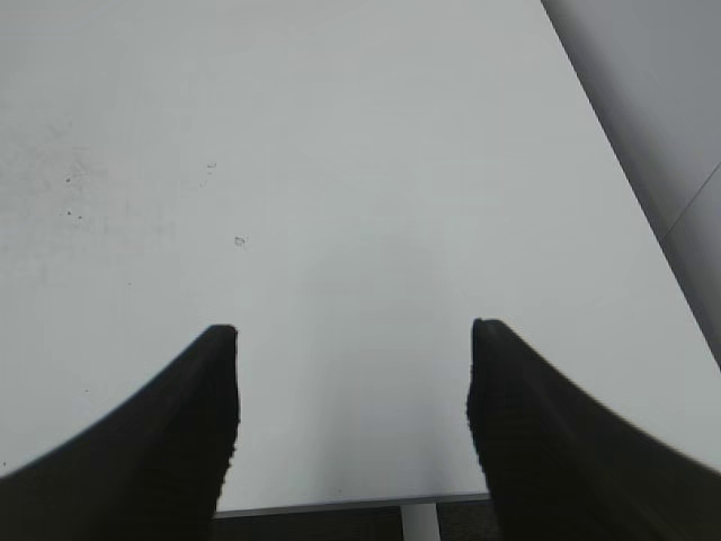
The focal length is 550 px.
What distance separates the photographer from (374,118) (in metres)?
0.492

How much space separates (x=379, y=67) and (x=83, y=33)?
294 mm

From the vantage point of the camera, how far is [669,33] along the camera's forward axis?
0.465 metres

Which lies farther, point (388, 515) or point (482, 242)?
point (482, 242)

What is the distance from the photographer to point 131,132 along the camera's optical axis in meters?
0.471

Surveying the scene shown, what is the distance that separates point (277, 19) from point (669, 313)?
45.5 centimetres

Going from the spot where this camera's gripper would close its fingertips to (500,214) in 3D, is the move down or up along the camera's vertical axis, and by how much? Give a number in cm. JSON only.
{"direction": "up", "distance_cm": 5.3}

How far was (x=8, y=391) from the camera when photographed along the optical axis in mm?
335

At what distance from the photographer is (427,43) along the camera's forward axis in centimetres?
56.1

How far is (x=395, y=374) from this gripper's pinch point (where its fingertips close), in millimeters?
235

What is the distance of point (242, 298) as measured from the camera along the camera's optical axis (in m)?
0.379

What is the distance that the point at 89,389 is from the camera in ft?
1.107

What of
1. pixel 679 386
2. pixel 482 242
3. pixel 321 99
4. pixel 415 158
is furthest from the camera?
pixel 321 99

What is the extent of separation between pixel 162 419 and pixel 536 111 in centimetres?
48.5

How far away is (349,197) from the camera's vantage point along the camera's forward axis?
0.436m

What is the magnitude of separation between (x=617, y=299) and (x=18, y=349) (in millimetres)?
396

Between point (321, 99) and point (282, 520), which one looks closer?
point (282, 520)

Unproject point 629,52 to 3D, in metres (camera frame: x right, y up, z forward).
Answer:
(0.247, 0.184, 0.519)

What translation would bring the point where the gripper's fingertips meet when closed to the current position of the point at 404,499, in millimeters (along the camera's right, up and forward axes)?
(24, -113, 186)

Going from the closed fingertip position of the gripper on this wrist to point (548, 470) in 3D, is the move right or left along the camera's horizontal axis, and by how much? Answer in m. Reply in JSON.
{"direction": "right", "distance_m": 0.027}

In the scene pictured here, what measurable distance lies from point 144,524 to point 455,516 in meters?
0.296

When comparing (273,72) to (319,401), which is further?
(273,72)

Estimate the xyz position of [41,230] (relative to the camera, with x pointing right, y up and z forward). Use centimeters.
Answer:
(-23.5, 1.4, 40.8)

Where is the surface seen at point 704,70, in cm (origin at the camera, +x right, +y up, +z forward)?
(26.3, 13.8, 43.0)

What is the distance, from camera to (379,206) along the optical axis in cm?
43.1

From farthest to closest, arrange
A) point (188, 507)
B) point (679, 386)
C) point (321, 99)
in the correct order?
point (321, 99), point (679, 386), point (188, 507)
